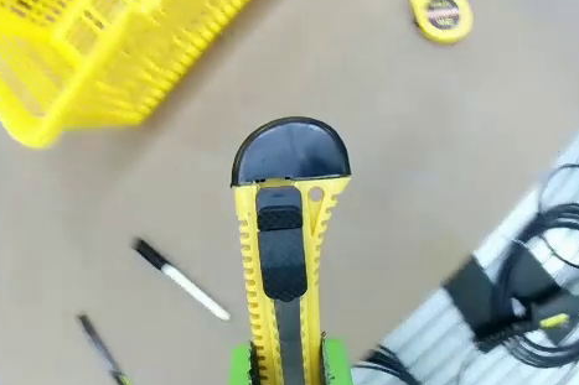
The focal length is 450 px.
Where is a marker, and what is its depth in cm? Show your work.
Pixel: (154, 258)
Opposite edges: (134, 242), (228, 317)
Apparent size = √((228 − 134)² + (317 − 242)²) = 120 px
Actual size ≈ 13.9 cm
Depth = focal length × actual size / apparent size = 450 × 13.9 / 120 = 52.1 cm
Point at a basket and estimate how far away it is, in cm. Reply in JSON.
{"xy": [68, 31], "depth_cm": 50.5}
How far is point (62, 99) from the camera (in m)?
0.310
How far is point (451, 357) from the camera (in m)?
0.586
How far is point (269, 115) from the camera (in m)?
0.469
